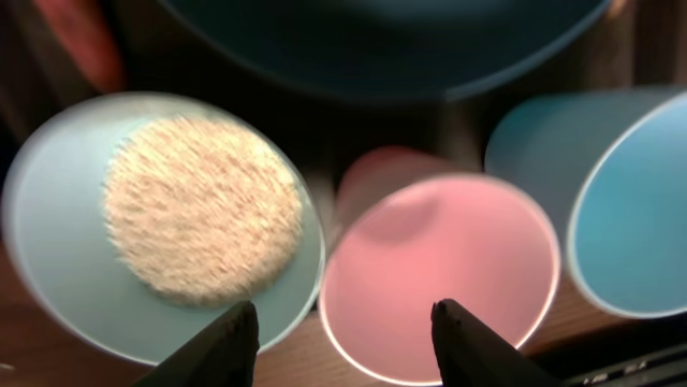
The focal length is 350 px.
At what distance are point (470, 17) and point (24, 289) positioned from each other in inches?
10.58

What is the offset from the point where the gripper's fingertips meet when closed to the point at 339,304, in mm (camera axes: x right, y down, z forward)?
(-1, 3, 19)

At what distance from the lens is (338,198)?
0.170m

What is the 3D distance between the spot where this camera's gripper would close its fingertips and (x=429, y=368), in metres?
0.047

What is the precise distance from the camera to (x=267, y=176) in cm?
16.9

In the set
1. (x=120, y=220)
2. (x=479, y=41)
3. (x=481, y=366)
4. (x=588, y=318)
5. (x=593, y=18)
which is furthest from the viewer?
(x=588, y=318)

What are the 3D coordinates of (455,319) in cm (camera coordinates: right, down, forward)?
(2.5, 2.9, 7.9)

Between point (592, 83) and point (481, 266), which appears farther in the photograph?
point (592, 83)

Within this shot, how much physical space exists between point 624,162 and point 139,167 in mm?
217

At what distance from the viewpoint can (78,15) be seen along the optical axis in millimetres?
134

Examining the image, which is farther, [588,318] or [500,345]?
[588,318]

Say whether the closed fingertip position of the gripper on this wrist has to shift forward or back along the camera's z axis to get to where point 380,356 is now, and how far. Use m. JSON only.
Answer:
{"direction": "forward", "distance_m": 0.023}

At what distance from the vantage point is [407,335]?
12.9 cm

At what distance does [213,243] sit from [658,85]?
23.5 centimetres

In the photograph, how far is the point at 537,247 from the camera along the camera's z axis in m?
0.112

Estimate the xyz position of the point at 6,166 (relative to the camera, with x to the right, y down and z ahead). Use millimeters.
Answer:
(-152, -13, 155)

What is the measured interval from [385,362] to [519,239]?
0.201ft

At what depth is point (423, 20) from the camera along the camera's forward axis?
155 mm

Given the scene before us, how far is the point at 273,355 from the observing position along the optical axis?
0.706ft

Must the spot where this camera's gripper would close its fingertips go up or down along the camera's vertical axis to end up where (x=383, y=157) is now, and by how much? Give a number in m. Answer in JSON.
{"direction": "up", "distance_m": 0.050}

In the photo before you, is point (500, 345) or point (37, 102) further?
point (37, 102)

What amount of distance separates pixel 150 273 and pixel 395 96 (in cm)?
14.7

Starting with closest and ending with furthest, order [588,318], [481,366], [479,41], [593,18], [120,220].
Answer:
[481,366], [593,18], [479,41], [120,220], [588,318]

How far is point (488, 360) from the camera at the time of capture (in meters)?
0.063

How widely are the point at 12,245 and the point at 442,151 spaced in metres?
0.187

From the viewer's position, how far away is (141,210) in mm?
164

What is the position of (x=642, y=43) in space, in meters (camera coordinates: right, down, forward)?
(0.142, -0.072, 0.166)
